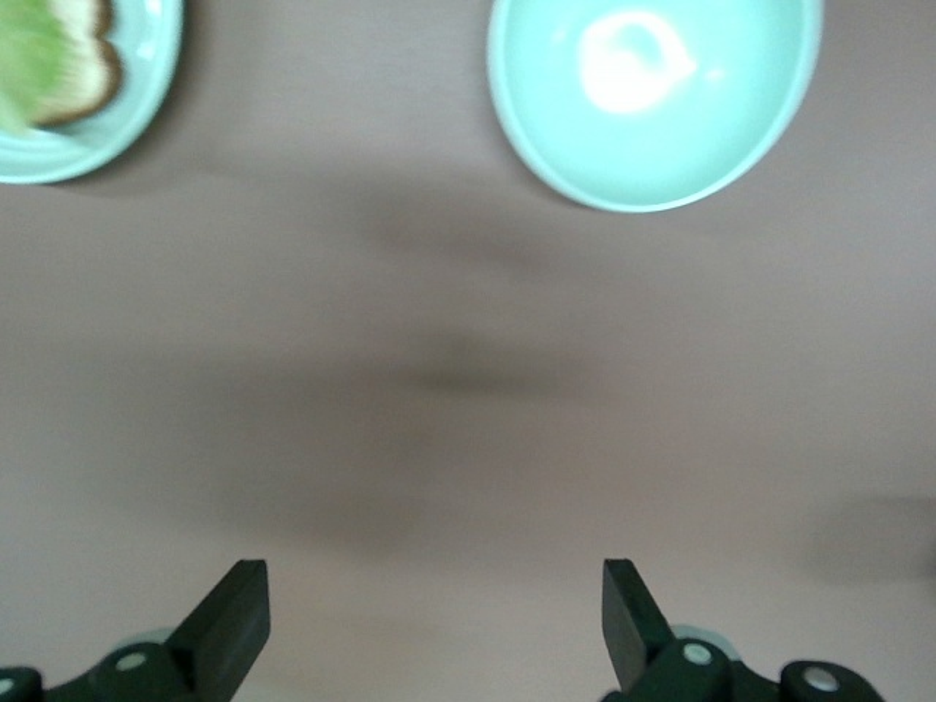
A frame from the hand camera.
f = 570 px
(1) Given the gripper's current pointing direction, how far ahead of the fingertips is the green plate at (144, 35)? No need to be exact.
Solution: About 134 millimetres.
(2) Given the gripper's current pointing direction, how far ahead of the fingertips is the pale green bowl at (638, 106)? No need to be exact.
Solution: About 136 millimetres.
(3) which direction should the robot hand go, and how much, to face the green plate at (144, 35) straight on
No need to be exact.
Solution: 153 millimetres to the left, 211 millimetres up.
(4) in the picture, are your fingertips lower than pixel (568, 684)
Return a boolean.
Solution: False.
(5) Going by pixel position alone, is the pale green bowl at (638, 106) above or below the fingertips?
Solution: Above.
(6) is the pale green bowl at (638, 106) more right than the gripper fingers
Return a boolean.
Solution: True
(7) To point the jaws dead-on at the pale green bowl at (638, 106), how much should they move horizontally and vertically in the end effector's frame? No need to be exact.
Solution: 94 millimetres to the right, 178 millimetres up.
